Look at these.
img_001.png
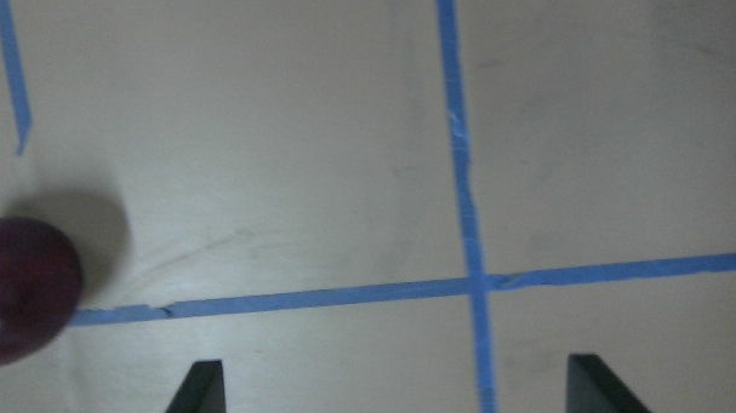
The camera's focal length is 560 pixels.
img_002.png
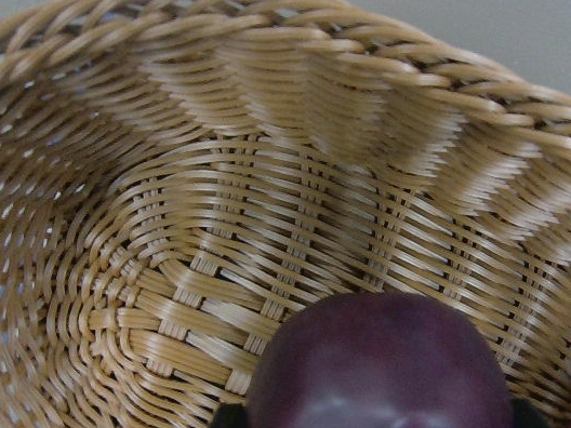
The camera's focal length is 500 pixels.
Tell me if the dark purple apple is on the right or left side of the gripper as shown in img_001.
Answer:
Left.
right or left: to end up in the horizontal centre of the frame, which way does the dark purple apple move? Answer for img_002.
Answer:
Left.
